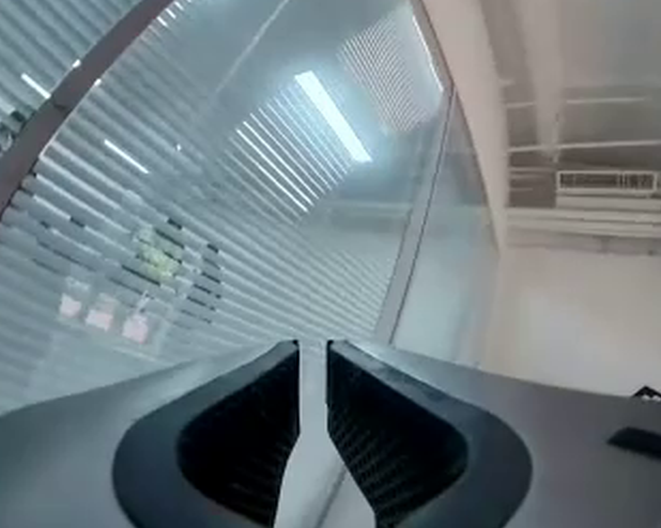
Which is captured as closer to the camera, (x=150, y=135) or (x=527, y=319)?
(x=150, y=135)

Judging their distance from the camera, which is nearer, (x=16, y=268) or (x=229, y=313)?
(x=16, y=268)

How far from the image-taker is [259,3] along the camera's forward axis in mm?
445

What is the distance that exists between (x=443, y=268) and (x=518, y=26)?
1829 millimetres

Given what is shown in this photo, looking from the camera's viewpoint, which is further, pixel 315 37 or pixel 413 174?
pixel 413 174

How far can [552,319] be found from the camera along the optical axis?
259.5cm

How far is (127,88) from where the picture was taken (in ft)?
1.065

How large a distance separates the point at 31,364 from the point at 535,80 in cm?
302.8

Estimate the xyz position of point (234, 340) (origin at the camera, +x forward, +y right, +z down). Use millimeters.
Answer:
(574, -170, 142)

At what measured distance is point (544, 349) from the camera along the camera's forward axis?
99.55 inches

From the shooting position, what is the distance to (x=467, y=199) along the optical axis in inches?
65.35

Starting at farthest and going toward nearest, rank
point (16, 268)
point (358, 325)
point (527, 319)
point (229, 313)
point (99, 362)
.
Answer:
point (527, 319), point (358, 325), point (229, 313), point (99, 362), point (16, 268)

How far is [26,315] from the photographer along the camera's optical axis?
0.294 metres

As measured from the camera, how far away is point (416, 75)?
0.989 meters

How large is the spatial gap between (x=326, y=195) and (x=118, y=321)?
483 mm

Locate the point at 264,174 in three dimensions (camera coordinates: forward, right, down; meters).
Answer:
(0.552, -0.119, -0.159)

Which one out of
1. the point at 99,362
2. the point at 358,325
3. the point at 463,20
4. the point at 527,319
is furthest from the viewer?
the point at 527,319

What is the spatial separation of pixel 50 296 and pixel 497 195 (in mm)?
2676

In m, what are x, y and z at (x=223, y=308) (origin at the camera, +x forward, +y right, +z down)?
(0.542, -0.180, 0.081)

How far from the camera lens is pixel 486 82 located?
1867 millimetres

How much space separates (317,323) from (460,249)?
1136mm

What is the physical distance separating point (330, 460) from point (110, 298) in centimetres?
84.6

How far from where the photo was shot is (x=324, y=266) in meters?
0.756
